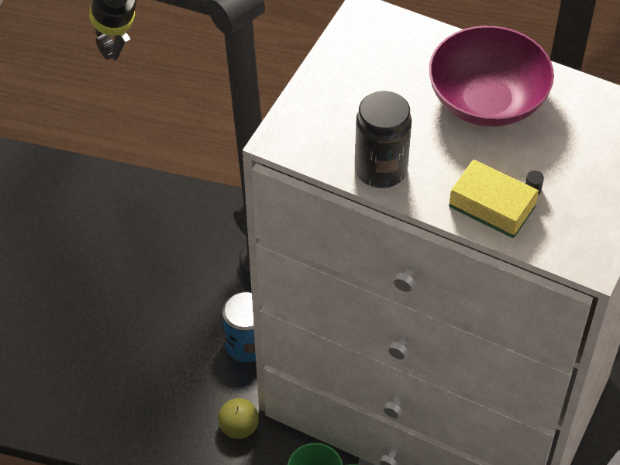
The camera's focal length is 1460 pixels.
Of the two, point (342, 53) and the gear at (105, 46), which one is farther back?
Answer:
the gear at (105, 46)
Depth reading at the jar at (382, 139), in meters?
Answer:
1.71 m
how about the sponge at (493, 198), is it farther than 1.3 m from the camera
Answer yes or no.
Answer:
yes
